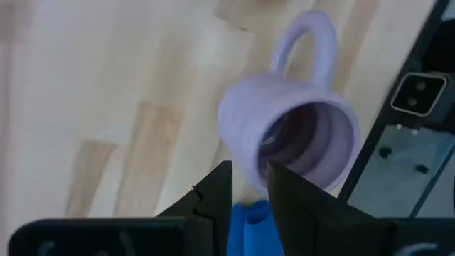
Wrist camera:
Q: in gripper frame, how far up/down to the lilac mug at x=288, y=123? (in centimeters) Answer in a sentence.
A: For the arm to point straight at the lilac mug at x=288, y=123, its up/down shift in the gripper's frame is 2.0 cm down.
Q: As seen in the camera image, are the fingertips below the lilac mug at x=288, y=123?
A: Yes.
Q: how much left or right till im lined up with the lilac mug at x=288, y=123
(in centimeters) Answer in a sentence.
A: The lateral shift required before the jaws line up with the lilac mug at x=288, y=123 is 5.1 cm right.
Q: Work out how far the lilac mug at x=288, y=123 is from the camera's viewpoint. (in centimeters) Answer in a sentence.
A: The camera sees the lilac mug at x=288, y=123 at a depth of 24.2 cm.
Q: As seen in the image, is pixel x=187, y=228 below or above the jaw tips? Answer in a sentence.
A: Pixel x=187, y=228 appears below the jaw tips in the image.
